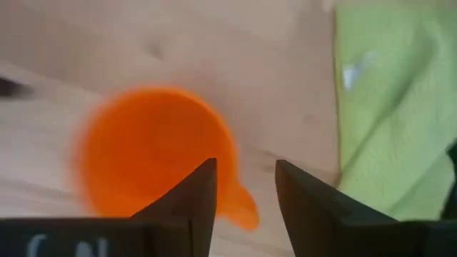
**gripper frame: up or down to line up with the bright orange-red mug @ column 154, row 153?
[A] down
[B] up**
[A]

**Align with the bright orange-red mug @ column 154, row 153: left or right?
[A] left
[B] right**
[A]

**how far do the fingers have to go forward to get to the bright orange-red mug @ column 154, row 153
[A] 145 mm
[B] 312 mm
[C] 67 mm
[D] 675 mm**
[C]

